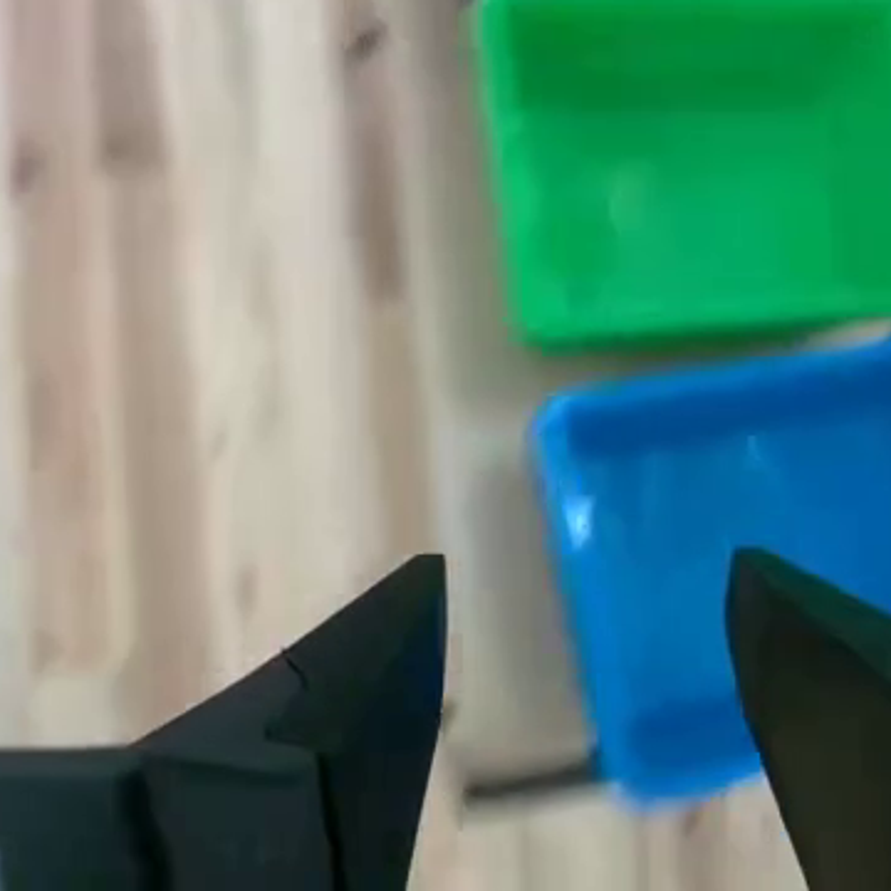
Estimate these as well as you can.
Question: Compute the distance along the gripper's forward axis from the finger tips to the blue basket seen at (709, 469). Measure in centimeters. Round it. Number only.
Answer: 32

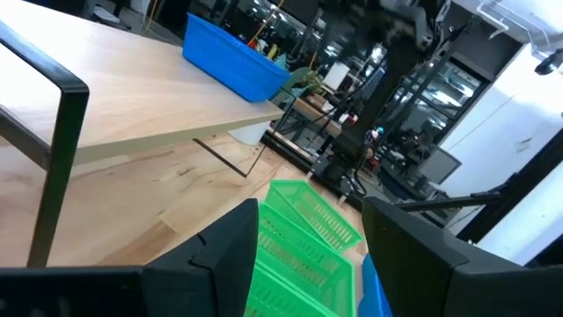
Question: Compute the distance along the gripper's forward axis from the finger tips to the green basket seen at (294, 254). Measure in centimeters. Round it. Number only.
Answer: 22

